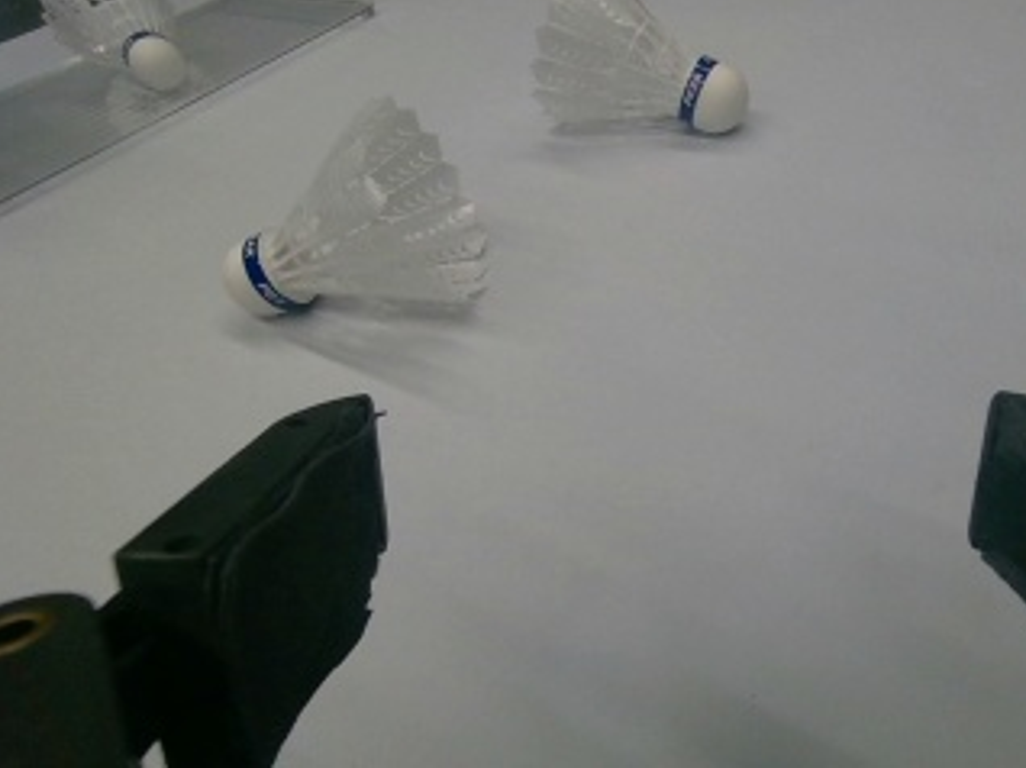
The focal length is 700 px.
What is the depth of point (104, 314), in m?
0.247
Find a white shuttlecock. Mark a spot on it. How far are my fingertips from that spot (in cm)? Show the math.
Where the fingertips would meet: pixel (673, 421), depth ≈ 11.2 cm
White shuttlecock: pixel (617, 75), depth ≈ 27.3 cm
Ahead = object depth - fingertip depth = 27.3 - 11.2 = 16.1 cm
Right of the fingertips ≈ -0.9 cm
Down from the fingertips ≈ -12.5 cm
Straight-line distance = sqrt(ahead^2 + right^2 + down^2) = sqrt(16.1^2 + (-0.9)^2 + (-12.5)^2) = 20.4 cm
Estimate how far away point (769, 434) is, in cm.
17.6
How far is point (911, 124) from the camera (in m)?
0.273
